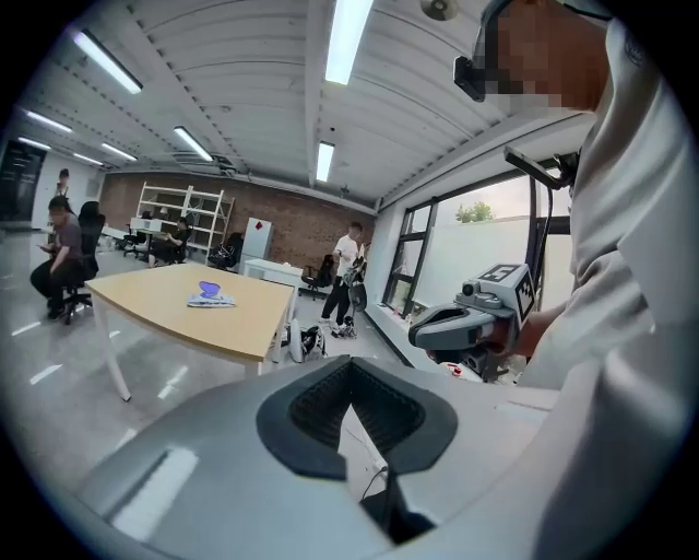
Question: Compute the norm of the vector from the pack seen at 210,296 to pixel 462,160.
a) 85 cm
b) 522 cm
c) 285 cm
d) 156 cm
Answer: c

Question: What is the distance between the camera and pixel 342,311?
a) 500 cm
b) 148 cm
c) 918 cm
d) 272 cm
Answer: d

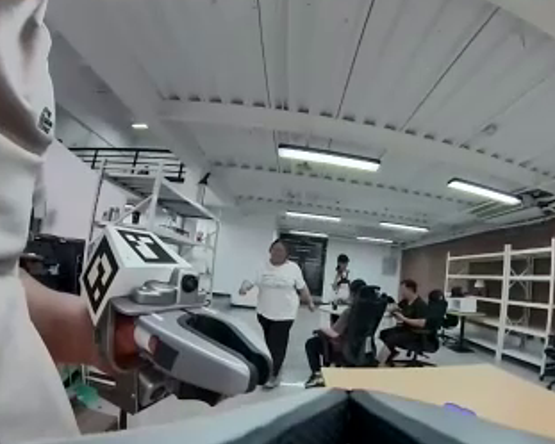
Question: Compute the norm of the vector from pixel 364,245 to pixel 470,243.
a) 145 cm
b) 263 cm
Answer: b

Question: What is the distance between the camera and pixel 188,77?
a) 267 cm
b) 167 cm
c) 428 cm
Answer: a

